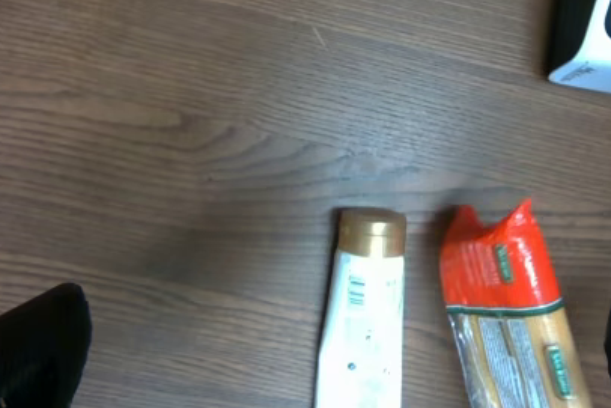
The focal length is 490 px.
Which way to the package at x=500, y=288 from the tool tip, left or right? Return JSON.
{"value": "right"}
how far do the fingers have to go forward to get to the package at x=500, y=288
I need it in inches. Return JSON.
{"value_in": 6.9}
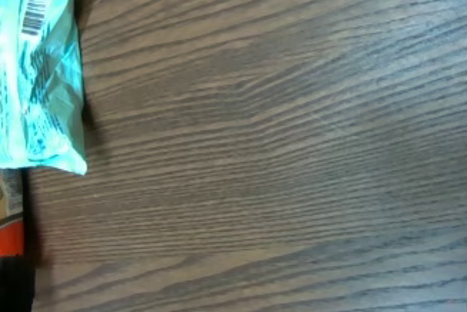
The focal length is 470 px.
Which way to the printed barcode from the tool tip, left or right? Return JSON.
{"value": "left"}
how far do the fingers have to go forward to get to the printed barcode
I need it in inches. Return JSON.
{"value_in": 8.1}
